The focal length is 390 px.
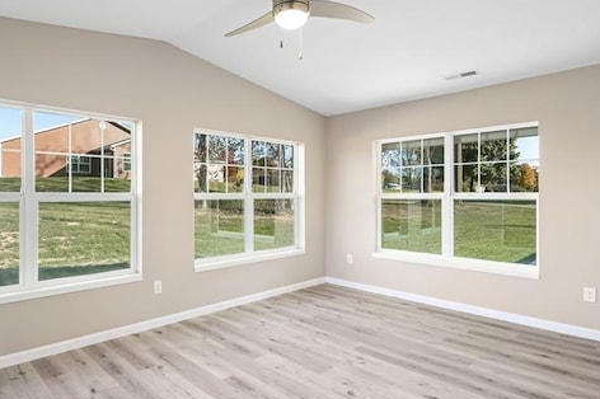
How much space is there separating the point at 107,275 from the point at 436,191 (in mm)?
3822

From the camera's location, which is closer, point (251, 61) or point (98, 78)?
point (98, 78)

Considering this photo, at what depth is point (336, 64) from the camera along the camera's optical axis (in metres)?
4.07

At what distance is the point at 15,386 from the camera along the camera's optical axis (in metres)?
2.56

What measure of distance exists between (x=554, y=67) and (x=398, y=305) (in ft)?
9.47

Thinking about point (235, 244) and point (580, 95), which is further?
point (235, 244)

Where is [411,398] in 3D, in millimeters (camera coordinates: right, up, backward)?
(714, -1300, -2672)

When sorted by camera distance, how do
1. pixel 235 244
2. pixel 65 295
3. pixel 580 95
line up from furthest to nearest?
pixel 235 244 → pixel 580 95 → pixel 65 295

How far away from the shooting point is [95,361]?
3.00m

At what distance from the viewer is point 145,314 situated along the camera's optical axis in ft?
12.3

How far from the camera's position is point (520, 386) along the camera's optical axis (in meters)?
2.89

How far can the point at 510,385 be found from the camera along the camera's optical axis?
2.90 metres

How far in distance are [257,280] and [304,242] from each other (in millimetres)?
981

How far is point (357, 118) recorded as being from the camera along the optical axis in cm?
550

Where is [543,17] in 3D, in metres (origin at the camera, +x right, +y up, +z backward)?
(1.76, 1.33, -3.05)

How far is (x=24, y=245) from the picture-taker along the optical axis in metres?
3.05

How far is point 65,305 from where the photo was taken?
3.20 meters

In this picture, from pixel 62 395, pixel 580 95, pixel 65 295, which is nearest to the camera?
pixel 62 395

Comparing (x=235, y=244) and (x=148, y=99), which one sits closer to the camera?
(x=148, y=99)

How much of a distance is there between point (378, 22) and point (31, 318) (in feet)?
12.1

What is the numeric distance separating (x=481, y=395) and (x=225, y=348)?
193 centimetres

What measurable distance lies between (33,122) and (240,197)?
7.73 ft

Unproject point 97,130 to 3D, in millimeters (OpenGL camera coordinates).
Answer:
(-1901, 648, -3520)
